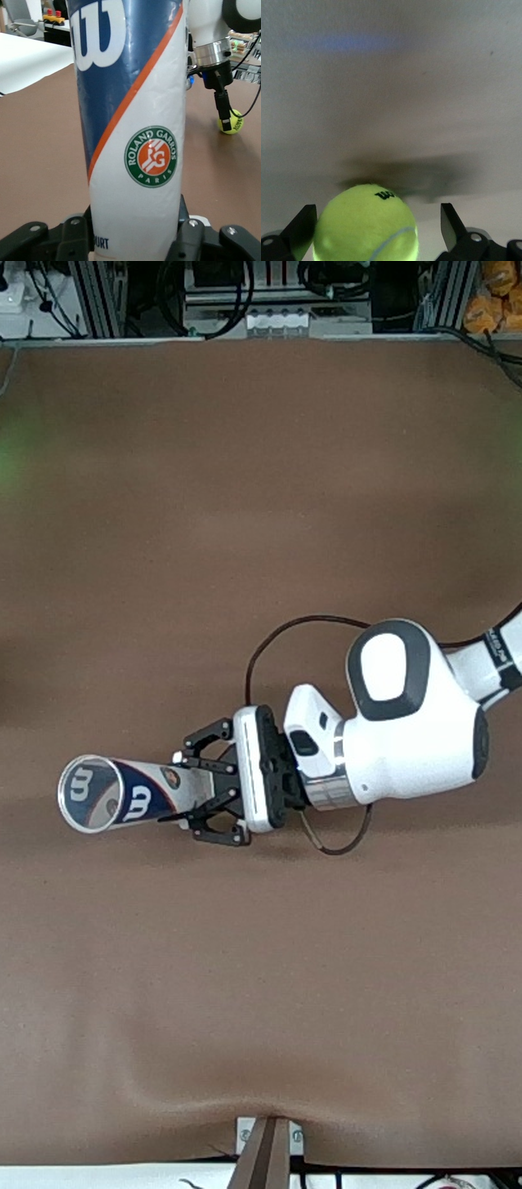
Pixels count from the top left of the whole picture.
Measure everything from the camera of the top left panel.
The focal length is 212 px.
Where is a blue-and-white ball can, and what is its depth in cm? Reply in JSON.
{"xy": [135, 136], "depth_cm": 10.4}
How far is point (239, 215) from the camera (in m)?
0.35
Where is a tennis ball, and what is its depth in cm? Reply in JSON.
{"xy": [232, 122], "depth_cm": 55.5}
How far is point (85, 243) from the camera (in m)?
0.09
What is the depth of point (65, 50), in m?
1.07
